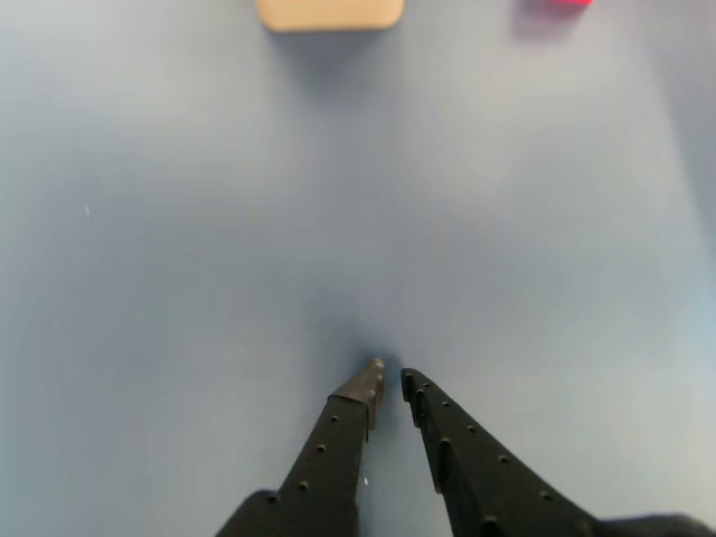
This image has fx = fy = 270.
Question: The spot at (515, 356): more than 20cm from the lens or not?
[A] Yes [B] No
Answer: B

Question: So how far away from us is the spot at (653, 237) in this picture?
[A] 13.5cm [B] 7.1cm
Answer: A

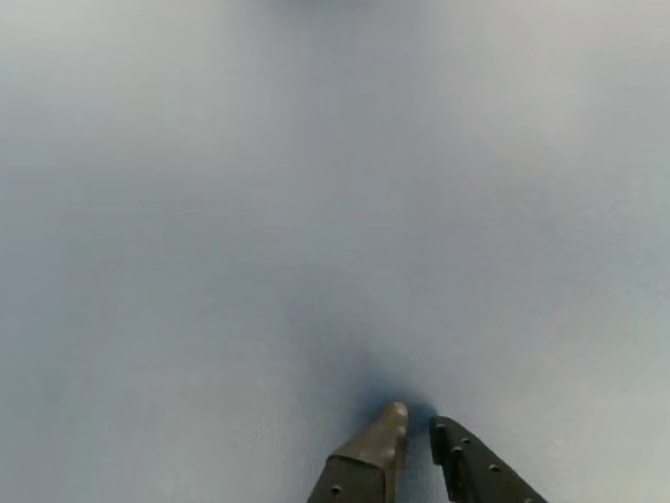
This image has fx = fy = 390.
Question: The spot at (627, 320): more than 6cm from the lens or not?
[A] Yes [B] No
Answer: A

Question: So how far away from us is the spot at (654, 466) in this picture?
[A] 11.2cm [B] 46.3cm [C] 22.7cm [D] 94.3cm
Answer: A

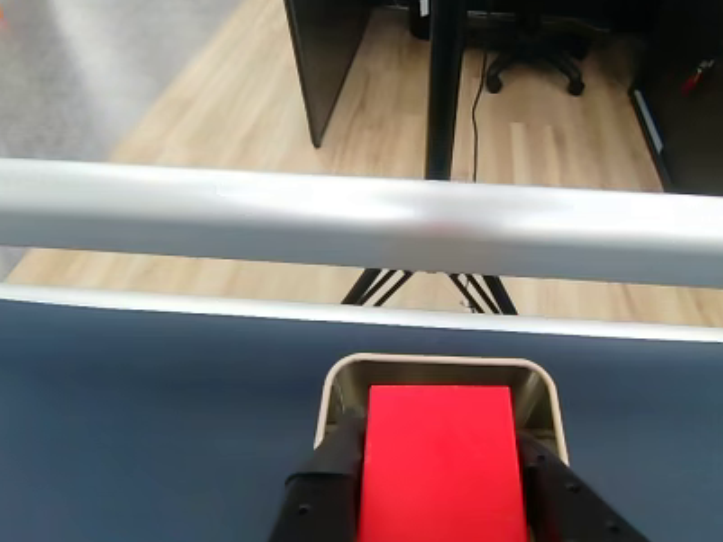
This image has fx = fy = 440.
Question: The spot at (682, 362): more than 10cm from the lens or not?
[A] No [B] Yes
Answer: B

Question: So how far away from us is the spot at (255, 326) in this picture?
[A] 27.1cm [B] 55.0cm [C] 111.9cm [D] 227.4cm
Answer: A

